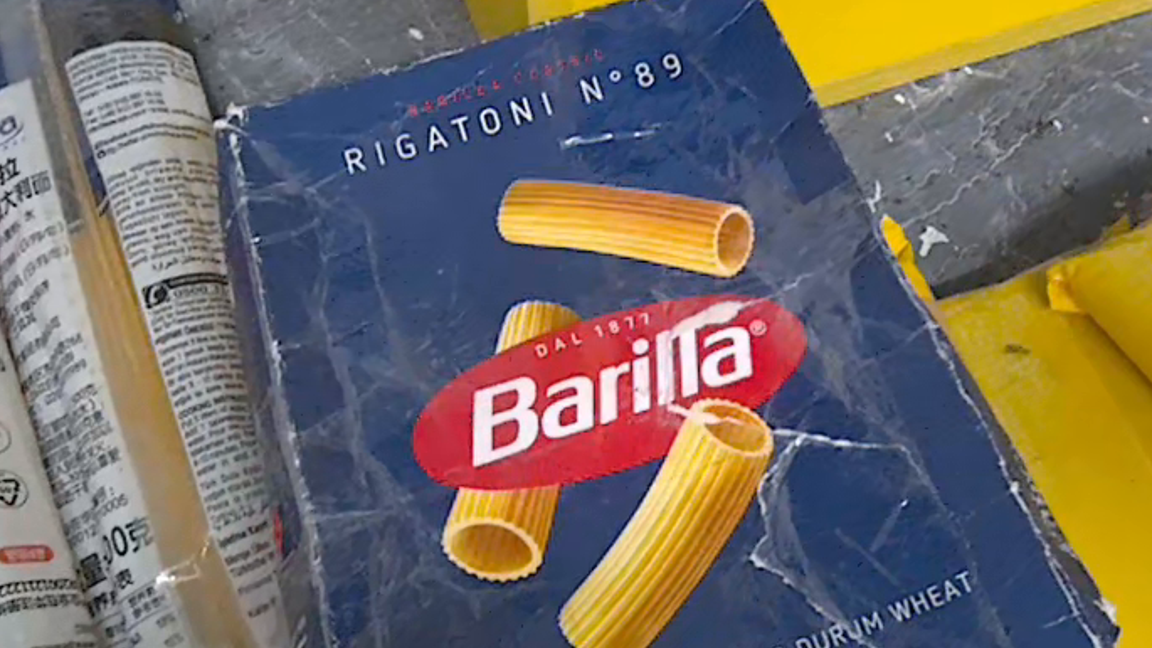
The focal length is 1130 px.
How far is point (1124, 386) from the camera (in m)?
0.32
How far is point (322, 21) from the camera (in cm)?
38.7
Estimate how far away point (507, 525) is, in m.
0.24
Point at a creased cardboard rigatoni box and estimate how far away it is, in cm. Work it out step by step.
Position in the image: (663, 475)
Edge pixels: (291, 592), (970, 392)
Size in pixels = sqrt((970 - 291)**2 + (592 - 392)**2) = 708 px
Real size ~ 14.4 cm
Distance = focal length * real size / size in pixels = 1130 * 14.4 / 708 = 23.0 cm
